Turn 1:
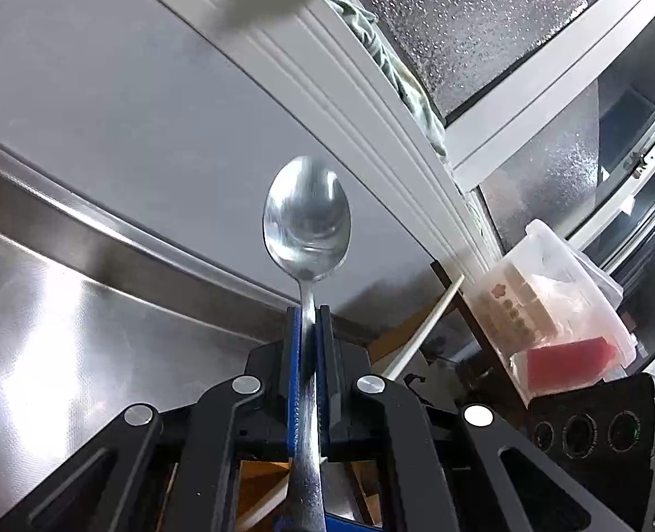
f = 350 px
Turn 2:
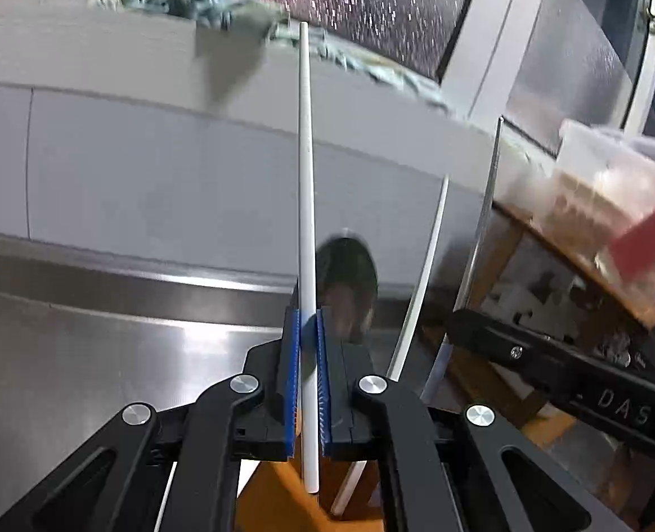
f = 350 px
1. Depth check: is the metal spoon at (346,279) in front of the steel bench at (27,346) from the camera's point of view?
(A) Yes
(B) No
A
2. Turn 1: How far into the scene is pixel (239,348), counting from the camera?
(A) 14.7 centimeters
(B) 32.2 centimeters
B
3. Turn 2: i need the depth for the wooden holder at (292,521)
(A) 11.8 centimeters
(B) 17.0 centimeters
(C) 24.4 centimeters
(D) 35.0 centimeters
A
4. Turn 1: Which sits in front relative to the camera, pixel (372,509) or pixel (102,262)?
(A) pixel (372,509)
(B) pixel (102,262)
B
